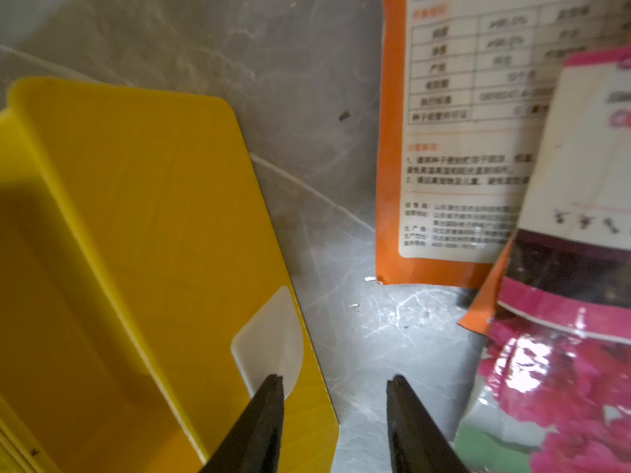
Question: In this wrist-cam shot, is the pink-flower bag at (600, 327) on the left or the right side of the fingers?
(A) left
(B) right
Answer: (B)

